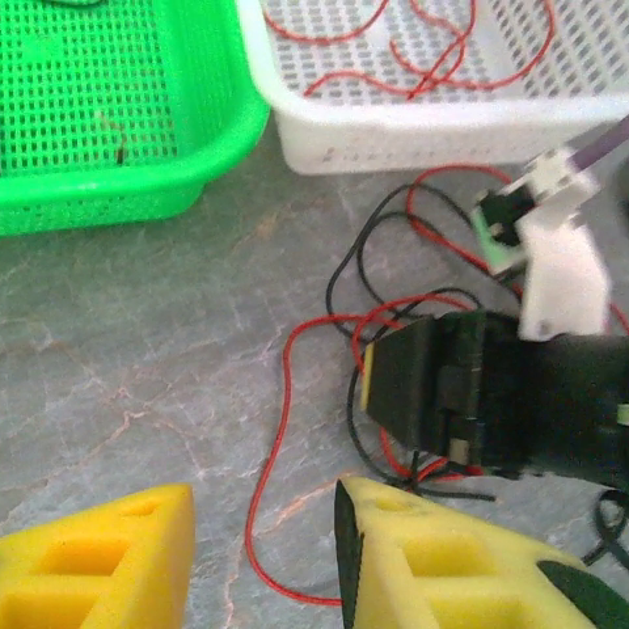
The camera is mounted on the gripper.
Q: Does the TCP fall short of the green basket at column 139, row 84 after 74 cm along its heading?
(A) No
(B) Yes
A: A
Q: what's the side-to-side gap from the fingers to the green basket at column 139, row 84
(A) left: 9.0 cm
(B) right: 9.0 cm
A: A
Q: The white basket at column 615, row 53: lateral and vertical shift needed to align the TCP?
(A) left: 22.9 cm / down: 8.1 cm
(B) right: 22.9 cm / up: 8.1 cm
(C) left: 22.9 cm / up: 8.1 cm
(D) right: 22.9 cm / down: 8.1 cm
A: B
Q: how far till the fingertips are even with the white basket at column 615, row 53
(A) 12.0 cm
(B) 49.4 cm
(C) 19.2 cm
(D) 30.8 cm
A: D
